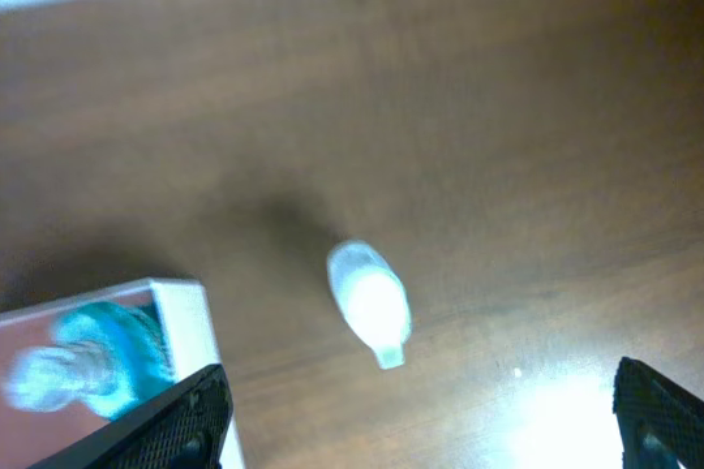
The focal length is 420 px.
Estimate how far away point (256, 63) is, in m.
0.42
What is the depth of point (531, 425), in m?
0.41
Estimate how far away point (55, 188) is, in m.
0.38
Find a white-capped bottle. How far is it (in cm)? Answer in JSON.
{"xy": [368, 291], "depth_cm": 24.8}
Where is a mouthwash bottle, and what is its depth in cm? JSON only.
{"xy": [104, 365], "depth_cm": 23.1}
